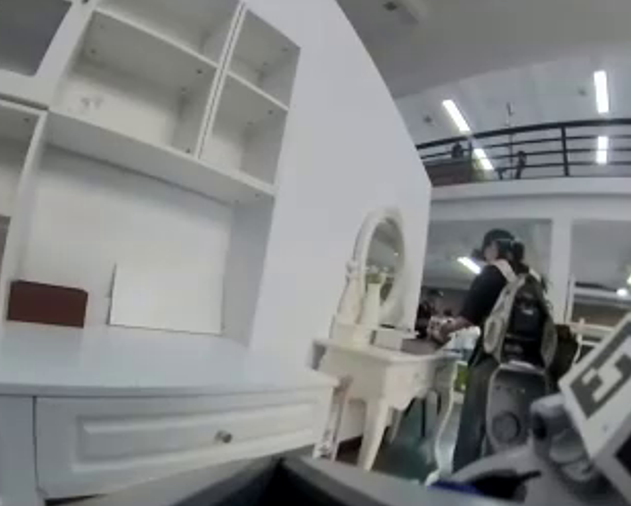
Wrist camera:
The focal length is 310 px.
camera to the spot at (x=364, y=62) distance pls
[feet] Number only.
6.3
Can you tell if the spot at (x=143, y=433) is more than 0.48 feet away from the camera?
Yes
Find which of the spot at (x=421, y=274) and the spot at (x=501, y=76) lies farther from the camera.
spot at (x=501, y=76)
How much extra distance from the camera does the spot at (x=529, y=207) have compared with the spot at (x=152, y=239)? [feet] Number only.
8.8
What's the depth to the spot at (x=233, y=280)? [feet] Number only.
3.6
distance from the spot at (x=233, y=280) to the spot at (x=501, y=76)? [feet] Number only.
19.3
